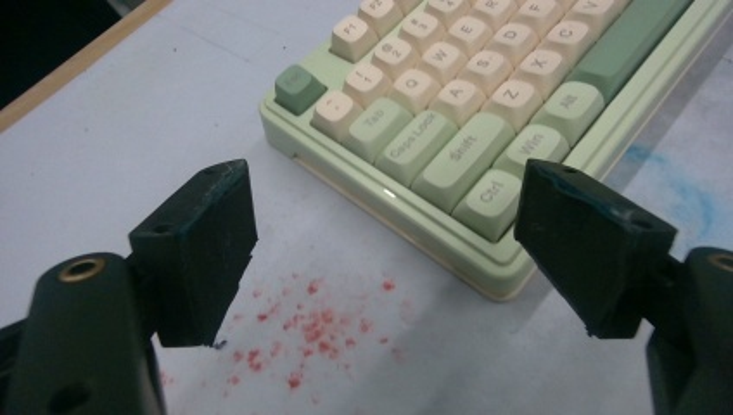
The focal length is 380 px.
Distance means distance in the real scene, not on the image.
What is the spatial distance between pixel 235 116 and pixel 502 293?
0.184 metres

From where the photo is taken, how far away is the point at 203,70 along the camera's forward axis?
269 millimetres

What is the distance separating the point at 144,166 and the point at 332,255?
5.79 inches

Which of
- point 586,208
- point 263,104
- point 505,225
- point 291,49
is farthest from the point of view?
point 291,49

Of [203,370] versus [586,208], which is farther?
[203,370]

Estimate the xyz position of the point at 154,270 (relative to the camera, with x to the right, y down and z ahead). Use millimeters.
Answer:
(-40, 12, 71)

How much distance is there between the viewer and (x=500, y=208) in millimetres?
121

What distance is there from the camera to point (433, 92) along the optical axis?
0.156 m

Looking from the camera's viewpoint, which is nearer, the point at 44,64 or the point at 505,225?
the point at 505,225

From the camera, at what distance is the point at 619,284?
0.072 m

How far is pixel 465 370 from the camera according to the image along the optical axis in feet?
0.415

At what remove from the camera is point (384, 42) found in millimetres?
169

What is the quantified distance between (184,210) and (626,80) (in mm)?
160

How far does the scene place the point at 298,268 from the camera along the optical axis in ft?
0.539

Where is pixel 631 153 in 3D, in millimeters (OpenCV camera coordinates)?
(107, -22, 149)

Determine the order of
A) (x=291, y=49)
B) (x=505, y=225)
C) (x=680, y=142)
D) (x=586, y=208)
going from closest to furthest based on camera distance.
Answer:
(x=586, y=208), (x=505, y=225), (x=680, y=142), (x=291, y=49)

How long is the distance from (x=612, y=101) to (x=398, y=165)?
3.26 inches

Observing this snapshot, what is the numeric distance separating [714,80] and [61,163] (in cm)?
37.1

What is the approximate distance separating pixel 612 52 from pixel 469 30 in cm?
5.7

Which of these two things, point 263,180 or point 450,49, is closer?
point 450,49

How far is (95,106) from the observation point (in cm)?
28.4

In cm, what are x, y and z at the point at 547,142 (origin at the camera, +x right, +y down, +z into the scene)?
(6.3, -2.2, 12.8)

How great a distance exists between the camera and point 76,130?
0.273 meters
